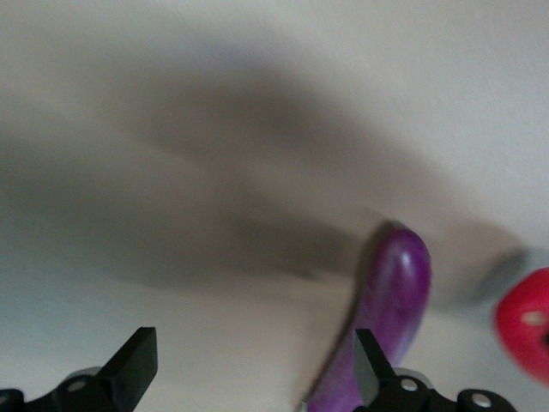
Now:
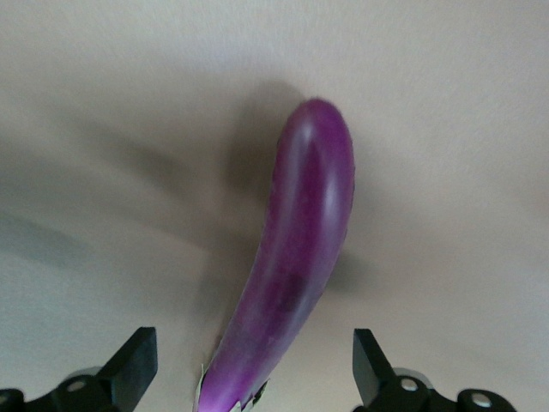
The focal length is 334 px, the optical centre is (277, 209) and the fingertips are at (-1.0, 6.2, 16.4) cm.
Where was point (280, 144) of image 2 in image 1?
[376, 252]
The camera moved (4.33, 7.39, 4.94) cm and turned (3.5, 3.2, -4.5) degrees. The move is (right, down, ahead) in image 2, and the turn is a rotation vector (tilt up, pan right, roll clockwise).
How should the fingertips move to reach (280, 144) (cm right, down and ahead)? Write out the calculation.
Same point in image 1: (376, 252)
Lens distortion: small
Corrected for the turn = (376, 252) rotated by (-3.5, -3.2, 4.5) degrees = (353, 279)
Parallax in y = 279 - 144 = 135 px
Pixels from centre = 279 - 209 = 70 px
Depth = (focal length * move down - pixels from centre * move ahead) / parallax = (334 * 7.39 - 70 * 4.94) / 135 = (2468.26 - 345.8) / 135 = 2122.46 / 135 = 15.7 cm
Right of the camera = (x - centre x) * depth / focal length = (280 - 277) * 15.7 / 334 = 0.1 cm
Down from the camera = (y - centre y) * depth / focal length = (144 - 209) * 15.7 / 334 = -3.1 cm
From the fingertips = (right, down, depth) - fingertips = (0.1, -3.1, 15.7) - (-1.0, 6.2, 16.4) = (1.1, -9.3, -0.7) cm
Between the fingers? no
